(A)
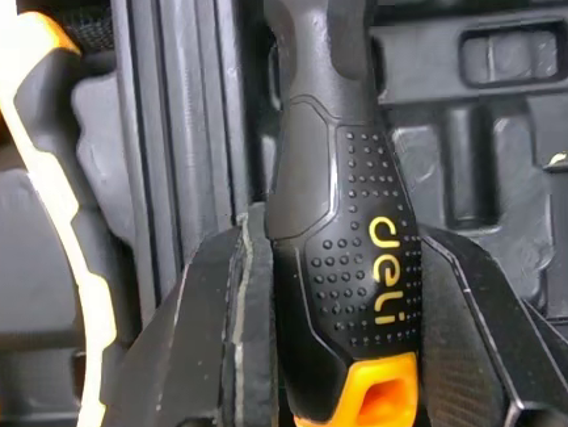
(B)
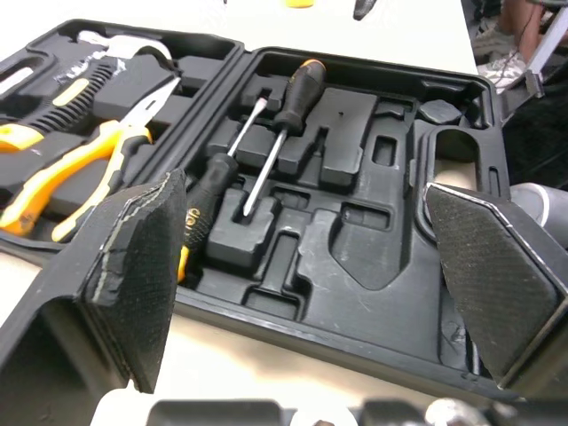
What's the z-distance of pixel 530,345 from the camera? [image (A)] Depth: 0.061 metres.
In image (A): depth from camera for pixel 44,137 Roughly 0.112 metres from the viewpoint.
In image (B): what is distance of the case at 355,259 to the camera I'd estimate 0.186 metres.
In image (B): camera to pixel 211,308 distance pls Maybe 0.150 metres.
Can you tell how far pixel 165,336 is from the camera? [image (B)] I'd estimate 0.079 metres.
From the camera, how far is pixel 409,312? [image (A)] It's about 0.080 metres away.
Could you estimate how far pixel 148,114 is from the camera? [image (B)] Roughly 0.237 metres.
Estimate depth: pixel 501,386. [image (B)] Around 0.070 metres.
